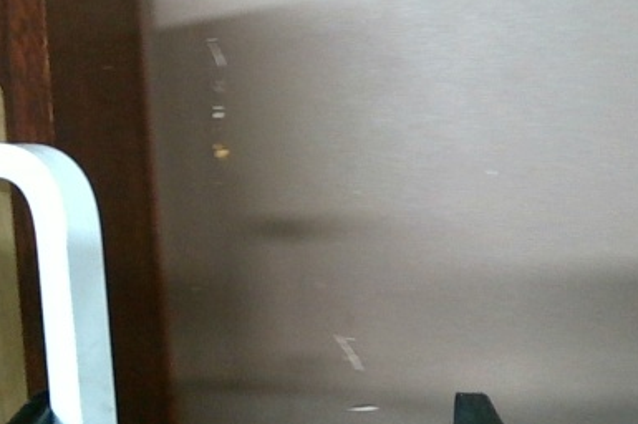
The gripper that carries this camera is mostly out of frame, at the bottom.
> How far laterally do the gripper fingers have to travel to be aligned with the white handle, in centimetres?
Left by 4.2cm
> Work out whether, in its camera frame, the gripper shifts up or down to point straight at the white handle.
Up
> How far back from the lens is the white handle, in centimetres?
13.3cm
